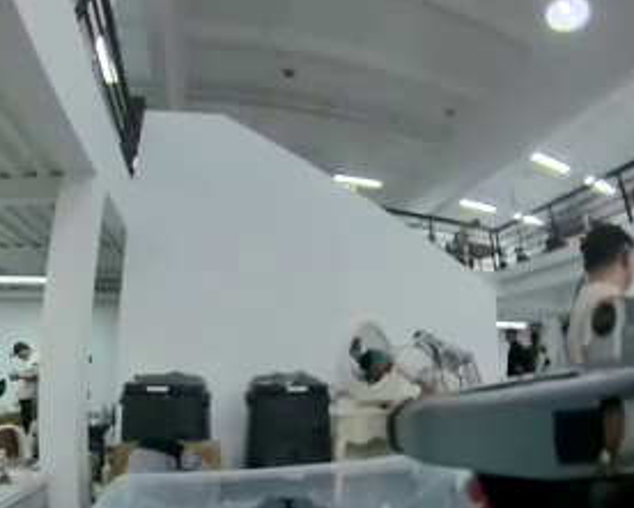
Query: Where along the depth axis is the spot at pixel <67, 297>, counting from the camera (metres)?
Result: 1.73 m
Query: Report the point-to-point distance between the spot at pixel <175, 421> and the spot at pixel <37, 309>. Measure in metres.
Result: 4.17 m
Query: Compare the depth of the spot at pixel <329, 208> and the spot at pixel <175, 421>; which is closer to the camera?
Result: the spot at pixel <175, 421>
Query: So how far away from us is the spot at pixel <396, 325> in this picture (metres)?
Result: 3.50 m
